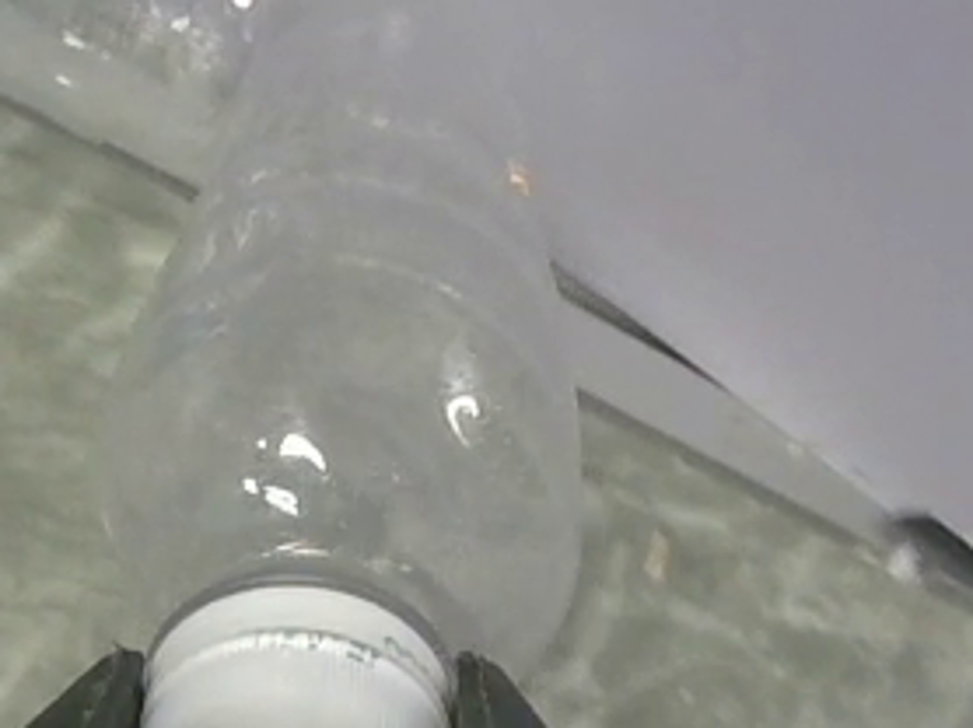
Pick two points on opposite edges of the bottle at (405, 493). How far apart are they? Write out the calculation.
True size ≈ 5.8 cm
Endpoints: (106, 493), (579, 493)
Apparent size = 579 − 106 = 473 px
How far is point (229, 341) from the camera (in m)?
0.16
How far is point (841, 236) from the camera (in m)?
0.29
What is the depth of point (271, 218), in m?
0.18
